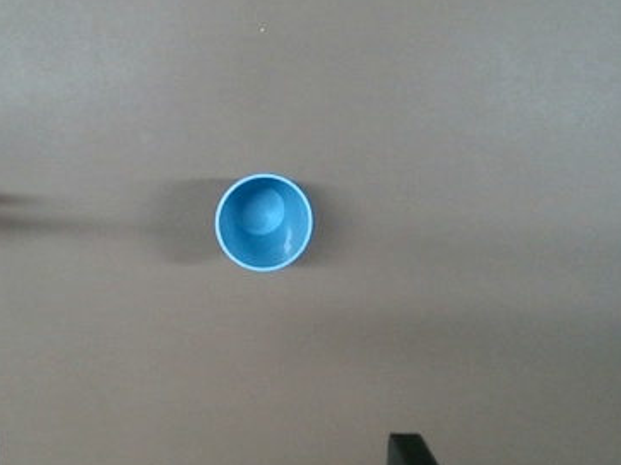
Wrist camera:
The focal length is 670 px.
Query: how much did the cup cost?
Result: can't tell from the photo
Query: Tell me the distance from the camera to the cup @ <264, 223>. Answer in meters. Number only.
Result: 0.63
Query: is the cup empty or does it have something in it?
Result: looks empty
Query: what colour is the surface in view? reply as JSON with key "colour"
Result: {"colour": "greyish brown"}
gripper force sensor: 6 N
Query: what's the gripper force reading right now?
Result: 6 N
